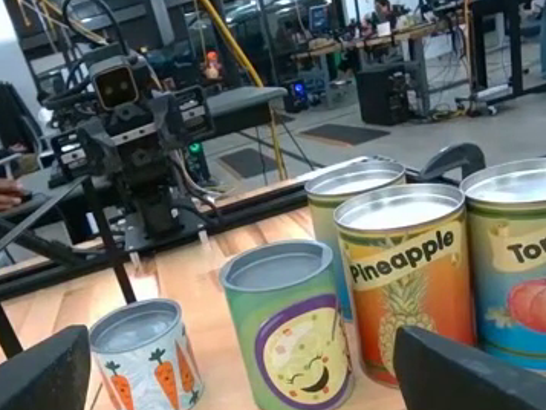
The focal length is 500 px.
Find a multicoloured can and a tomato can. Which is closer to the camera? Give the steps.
Multicoloured can: at (401, 222), depth ~ 26.2 cm
Tomato can: at (540, 201), depth ~ 22.9 cm
Comparison: 22.9 < 26.2
Answer: tomato can
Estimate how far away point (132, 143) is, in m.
0.567
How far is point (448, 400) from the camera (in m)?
0.087
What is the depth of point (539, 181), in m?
0.265
